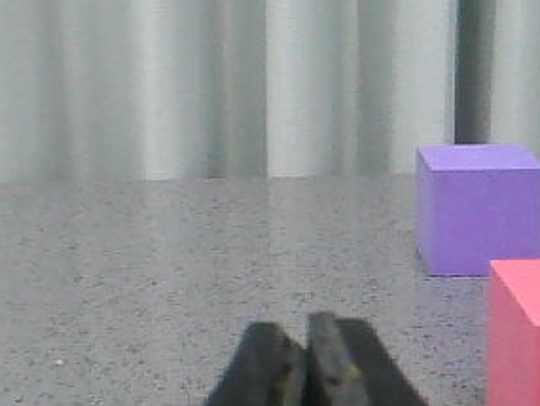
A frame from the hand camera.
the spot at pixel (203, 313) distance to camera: 0.461 m
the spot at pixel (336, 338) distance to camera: 0.108 m
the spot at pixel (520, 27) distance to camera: 0.698 m
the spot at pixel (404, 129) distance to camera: 0.718 m
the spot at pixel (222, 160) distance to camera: 0.739 m
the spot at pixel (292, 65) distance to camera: 0.692 m
